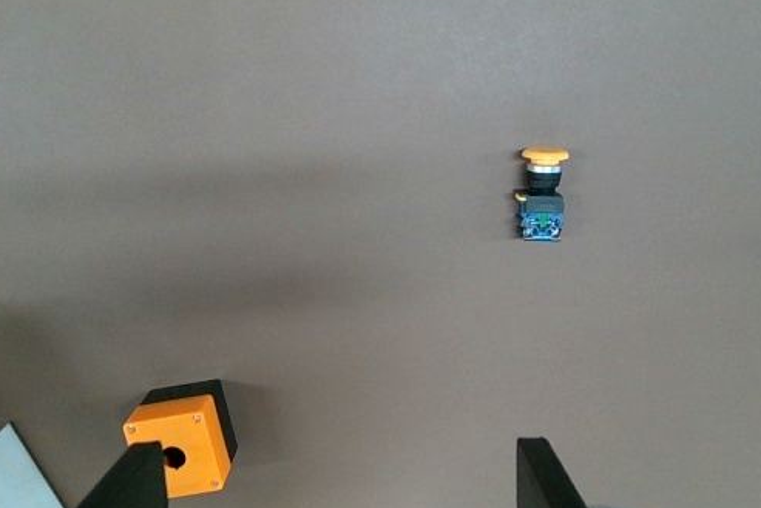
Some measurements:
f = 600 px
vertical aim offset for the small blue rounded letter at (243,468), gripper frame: Not in this picture.
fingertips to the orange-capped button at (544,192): Right 6 in, up 2 in and forward 14 in.
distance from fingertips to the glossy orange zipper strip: No glossy orange zipper strip in this image.
